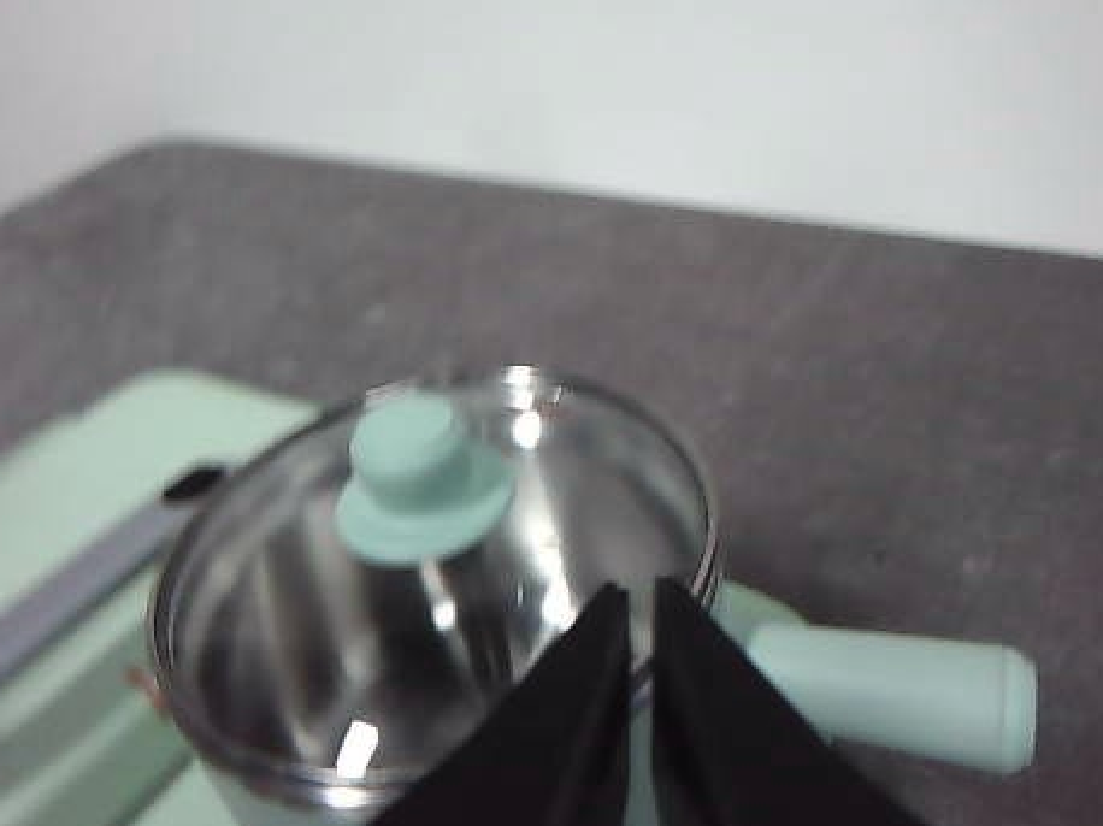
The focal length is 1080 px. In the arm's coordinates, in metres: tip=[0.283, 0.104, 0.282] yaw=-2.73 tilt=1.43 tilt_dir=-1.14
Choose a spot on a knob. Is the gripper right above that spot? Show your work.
Knob: at (420, 473)
Spot straight below the gripper: below the picture
Gap right in the picture ≈ -0.066 m
Gap up in the picture ≈ 0.138 m
Picture right, in the arm's axes = (cos(yaw), sin(yaw)) = (cos(-2.73), sin(-2.73)) = (-0.916, -0.400)
Picture up, in the arm's axes = (-sin(yaw), cos(yaw)) = (0.400, -0.916)
Move = gap right × picture right + gap up × picture up = -0.066 × (-0.916, -0.400) + 0.138 × (0.400, -0.916) = (0.116, -0.100) m
Target = tip + move = (0.283, 0.104) + (0.116, -0.100) = (0.399, 0.004) m
Distance to move = √(0.116² + (-0.100)²) = 0.153 m
Lined up (within 0.02 m)? 0.153 ≥ 0.02, so no
